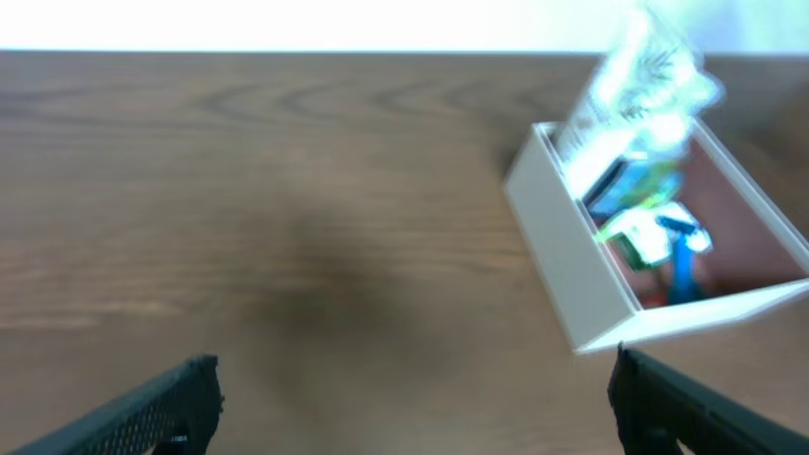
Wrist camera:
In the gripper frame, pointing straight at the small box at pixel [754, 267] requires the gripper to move down.
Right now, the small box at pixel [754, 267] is 43.0 cm from the gripper tips.
